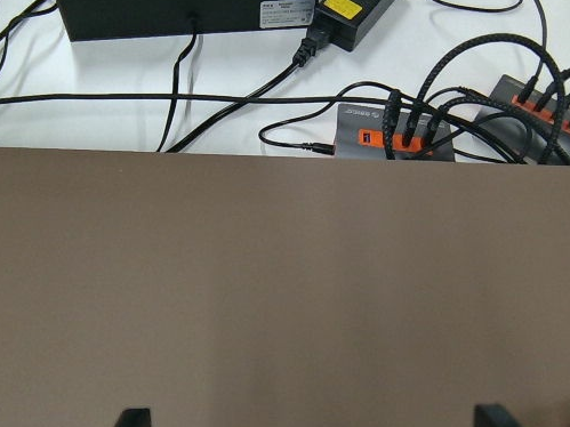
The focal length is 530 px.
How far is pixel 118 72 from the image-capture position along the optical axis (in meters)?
0.460

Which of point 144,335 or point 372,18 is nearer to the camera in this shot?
point 144,335

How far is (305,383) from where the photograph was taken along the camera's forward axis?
0.280 m

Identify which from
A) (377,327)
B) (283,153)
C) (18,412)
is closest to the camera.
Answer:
(18,412)

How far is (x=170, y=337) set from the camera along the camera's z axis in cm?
28.7

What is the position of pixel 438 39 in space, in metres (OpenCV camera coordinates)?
(0.144, -0.164, 0.508)

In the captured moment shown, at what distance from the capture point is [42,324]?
0.935 ft

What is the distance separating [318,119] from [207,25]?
13.8 cm

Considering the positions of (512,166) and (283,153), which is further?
(283,153)

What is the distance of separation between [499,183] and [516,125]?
0.326 ft

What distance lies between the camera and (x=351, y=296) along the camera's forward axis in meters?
0.309

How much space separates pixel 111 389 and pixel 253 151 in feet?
0.729

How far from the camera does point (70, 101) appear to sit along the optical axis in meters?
0.442

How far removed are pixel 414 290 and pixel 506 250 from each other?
6.8cm

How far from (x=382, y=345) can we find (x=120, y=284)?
0.151 meters

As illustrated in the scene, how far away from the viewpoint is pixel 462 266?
0.326 meters

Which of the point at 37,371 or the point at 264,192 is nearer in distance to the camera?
the point at 37,371

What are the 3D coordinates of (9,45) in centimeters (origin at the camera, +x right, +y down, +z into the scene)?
(-24.5, -15.0, 46.8)

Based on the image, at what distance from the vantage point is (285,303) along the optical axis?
303 mm

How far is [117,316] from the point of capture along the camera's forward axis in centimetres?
29.1

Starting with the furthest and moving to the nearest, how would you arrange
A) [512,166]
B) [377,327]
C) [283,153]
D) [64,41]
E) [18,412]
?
1. [64,41]
2. [283,153]
3. [512,166]
4. [377,327]
5. [18,412]

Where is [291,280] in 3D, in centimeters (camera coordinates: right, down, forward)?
(0.4, 3.9, 31.1)

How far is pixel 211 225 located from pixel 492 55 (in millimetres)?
334
